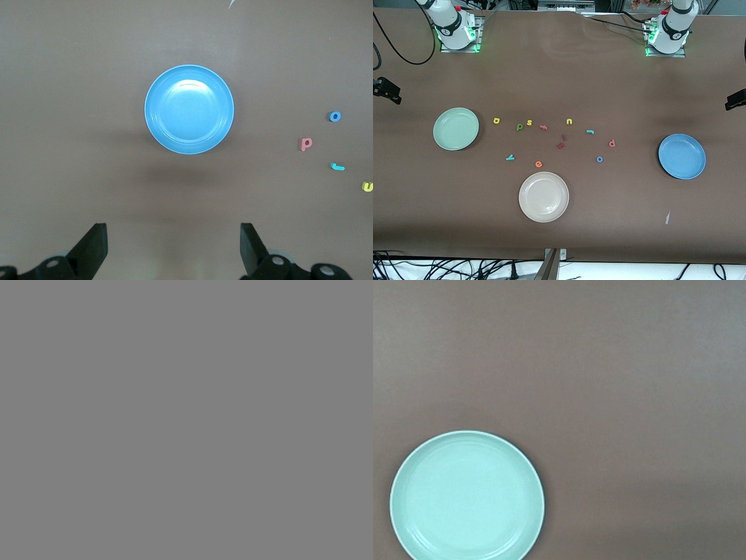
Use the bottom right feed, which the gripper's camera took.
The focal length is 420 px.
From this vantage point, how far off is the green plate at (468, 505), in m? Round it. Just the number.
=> 0.54
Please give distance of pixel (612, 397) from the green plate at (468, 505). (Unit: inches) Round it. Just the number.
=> 9
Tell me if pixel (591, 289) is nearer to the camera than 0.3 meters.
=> no
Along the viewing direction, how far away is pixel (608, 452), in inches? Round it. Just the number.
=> 22
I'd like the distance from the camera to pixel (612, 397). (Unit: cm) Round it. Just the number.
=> 56
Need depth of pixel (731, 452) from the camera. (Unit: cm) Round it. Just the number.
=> 59
